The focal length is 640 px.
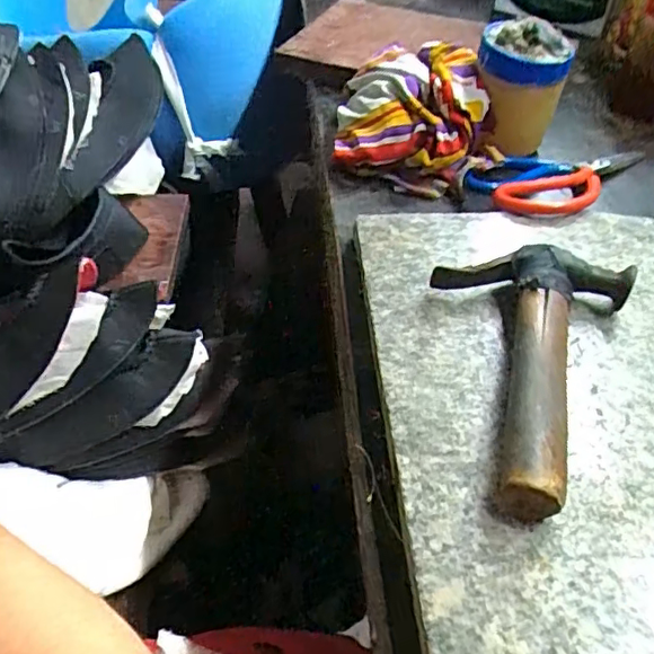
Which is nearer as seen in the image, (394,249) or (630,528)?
(630,528)

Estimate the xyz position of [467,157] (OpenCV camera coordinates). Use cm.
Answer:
(11.4, -13.8, 52.5)

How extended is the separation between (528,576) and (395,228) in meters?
0.257

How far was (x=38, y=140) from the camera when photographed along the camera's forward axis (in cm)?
66.8

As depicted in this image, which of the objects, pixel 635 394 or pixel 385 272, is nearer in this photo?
pixel 635 394

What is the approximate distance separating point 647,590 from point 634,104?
1.937ft

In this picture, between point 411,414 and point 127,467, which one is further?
point 127,467

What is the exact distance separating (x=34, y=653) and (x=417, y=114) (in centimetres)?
44.5

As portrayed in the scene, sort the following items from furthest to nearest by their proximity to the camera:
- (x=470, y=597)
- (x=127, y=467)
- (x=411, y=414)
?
(x=127, y=467)
(x=411, y=414)
(x=470, y=597)

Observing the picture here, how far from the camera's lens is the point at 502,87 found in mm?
519

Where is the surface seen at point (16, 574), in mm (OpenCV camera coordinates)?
(-126, 101, 263)

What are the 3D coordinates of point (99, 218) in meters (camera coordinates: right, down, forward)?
(-0.233, -0.112, 0.662)

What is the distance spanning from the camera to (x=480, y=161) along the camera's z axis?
52.0 centimetres

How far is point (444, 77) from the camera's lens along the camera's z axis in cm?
52.7

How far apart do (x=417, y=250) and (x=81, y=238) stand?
0.363 meters

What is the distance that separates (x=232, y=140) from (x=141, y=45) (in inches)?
6.29

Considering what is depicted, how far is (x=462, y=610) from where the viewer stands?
0.277 meters

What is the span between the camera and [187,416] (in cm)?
58.9

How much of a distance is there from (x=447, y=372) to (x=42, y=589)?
8.97 inches

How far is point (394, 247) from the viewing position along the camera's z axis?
449 millimetres

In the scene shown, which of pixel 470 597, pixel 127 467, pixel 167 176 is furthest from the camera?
pixel 167 176

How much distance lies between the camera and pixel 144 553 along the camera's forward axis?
1.885 ft

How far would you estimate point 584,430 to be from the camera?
13.56 inches
